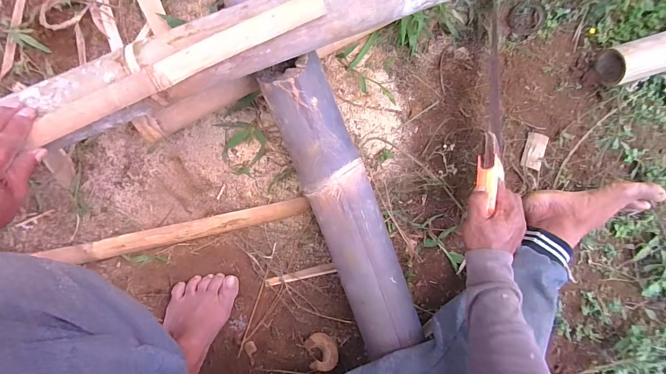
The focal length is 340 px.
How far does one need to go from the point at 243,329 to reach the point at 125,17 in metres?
0.58

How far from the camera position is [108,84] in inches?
15.40

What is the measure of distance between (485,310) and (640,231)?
49.7 centimetres

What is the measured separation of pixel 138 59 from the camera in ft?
1.29

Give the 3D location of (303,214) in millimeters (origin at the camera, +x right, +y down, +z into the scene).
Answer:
(-54, 50, 605)

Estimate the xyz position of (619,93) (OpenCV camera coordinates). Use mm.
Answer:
(551, -180, 646)

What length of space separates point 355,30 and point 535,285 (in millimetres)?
475

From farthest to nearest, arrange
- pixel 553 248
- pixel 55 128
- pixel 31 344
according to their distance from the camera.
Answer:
pixel 553 248 → pixel 55 128 → pixel 31 344

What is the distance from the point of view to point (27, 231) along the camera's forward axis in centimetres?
55.5

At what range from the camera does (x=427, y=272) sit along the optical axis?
2.079 feet

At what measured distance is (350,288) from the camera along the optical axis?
1.695ft

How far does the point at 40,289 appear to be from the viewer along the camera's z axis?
26.1 centimetres

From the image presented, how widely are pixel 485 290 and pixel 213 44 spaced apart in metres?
0.45

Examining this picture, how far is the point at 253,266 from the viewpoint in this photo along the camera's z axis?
1.945ft

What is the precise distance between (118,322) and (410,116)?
1.769ft

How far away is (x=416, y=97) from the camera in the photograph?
0.64 m

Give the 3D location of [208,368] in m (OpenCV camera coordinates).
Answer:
(-0.213, 0.312, 0.575)

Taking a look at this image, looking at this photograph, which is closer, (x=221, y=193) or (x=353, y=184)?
(x=353, y=184)

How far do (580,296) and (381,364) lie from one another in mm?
457

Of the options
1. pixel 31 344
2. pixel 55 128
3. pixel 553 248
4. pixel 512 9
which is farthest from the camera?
pixel 512 9

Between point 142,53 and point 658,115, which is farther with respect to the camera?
point 658,115

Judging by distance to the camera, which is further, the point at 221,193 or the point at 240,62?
the point at 221,193

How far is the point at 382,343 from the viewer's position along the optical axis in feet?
1.68
